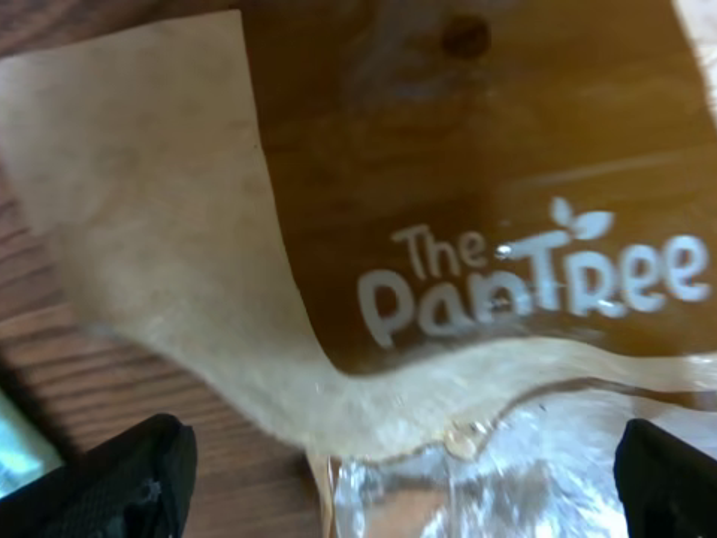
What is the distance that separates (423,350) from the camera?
13.0cm

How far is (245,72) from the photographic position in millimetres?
104

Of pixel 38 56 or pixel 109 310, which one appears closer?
pixel 38 56

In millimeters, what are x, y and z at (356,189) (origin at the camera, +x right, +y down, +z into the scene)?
(0, -19, 114)

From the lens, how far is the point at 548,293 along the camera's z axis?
4.74 inches

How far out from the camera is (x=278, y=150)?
11.2 cm

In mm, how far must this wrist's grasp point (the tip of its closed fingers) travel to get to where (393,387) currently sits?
42

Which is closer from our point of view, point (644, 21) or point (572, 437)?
point (644, 21)

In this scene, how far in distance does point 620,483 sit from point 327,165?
0.296 feet

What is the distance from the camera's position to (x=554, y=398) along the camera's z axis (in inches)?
5.44

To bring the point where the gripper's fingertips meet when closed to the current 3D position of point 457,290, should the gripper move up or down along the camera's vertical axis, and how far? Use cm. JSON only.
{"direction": "up", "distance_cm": 2.9}

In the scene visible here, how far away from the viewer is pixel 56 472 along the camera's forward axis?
0.072 meters

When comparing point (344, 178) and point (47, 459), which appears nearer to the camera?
point (344, 178)

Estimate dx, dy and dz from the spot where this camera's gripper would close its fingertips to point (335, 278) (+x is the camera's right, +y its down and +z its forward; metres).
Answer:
(-0.012, -0.032, 0.028)

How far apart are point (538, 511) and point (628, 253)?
0.305 ft

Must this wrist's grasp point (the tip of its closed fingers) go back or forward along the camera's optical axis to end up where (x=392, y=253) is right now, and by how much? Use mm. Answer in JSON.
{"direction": "forward", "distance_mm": 24}

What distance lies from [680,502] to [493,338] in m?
0.061

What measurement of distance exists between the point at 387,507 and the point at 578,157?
12.2 centimetres

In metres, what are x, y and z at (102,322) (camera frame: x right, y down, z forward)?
(-0.069, 0.014, 0.137)

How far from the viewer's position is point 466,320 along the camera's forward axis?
12.4 centimetres

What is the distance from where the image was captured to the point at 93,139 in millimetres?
112

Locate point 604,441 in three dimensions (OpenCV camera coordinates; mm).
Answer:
(77, 54, 145)

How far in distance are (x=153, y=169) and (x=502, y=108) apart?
3.17 inches

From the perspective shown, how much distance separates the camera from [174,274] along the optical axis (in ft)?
0.416

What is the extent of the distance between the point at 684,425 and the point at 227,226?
0.152 metres
